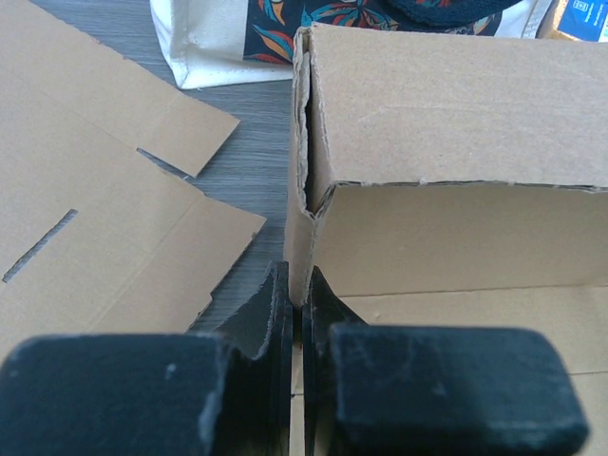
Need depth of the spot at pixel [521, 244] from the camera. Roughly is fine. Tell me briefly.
It's about 8 inches away.
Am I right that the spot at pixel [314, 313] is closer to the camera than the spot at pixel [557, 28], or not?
Yes.
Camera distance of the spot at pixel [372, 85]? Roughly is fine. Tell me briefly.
4 inches.
